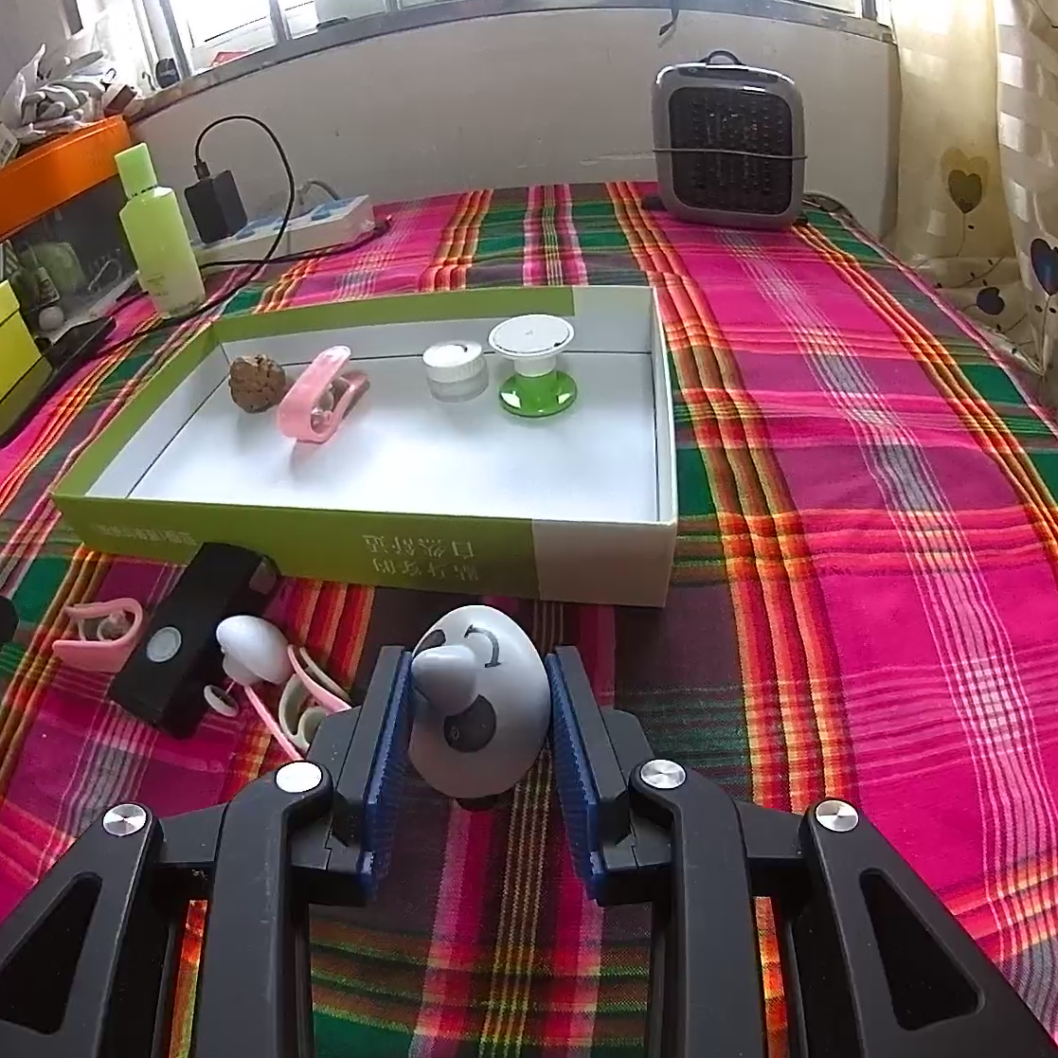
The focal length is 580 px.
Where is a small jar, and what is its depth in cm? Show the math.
Location: (456, 367)
Opposite edges: (426, 377), (487, 364)
Span in the image = √((487 - 426)² + (377 - 364)²) = 62 px
True span ≈ 2.7 cm
Depth = focal length × true span / span in the image = 580 × 2.7 / 62 = 25.3 cm
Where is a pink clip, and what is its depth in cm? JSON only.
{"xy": [321, 396], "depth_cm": 24.0}
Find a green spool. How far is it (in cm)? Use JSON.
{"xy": [534, 363], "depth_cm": 22.4}
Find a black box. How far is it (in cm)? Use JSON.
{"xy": [184, 652], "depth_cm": 15.7}
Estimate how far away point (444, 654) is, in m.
0.115
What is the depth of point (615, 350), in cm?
26.1
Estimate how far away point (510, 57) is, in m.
0.484
